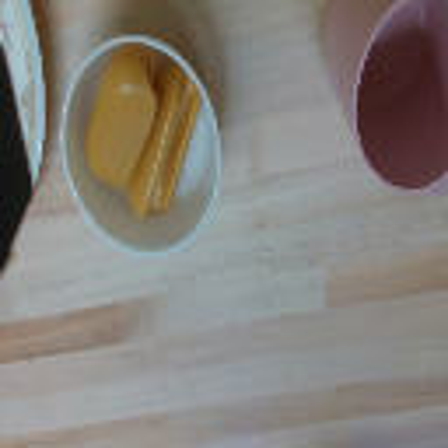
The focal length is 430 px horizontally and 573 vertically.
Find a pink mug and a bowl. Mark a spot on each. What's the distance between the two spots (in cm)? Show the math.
Pink mug: at (393, 89), depth ~ 32.4 cm
Bowl: at (201, 197), depth ~ 32.7 cm
Difference in the image plane ~ 15.5 cm
Depth difference = 32.7 - 32.4 = 0.3 cm
Straight-line distance = sqrt(difference in the image plane**2 + depth difference**2) = sqrt(15.5**2 + 0.3**2) = 15.5 cm
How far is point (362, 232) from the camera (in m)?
0.37
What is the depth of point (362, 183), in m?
0.36
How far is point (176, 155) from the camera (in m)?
0.33
